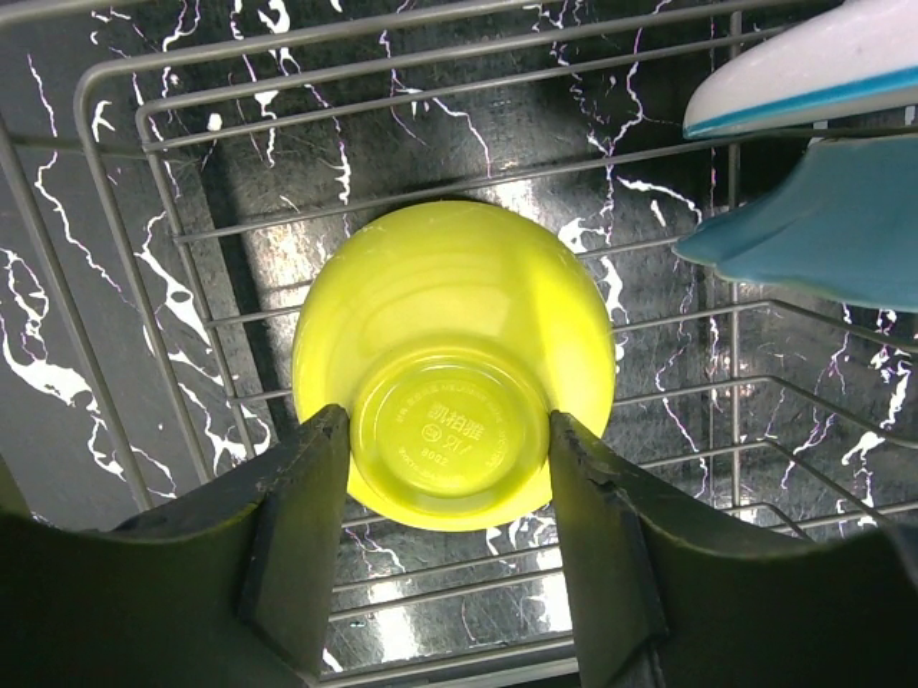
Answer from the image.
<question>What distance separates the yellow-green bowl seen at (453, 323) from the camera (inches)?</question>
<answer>5.5 in</answer>
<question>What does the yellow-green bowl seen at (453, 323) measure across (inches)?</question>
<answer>3.7 in</answer>
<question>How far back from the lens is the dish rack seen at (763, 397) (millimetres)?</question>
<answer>247 mm</answer>
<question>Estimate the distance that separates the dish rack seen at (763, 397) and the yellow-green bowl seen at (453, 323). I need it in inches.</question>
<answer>6.9 in</answer>
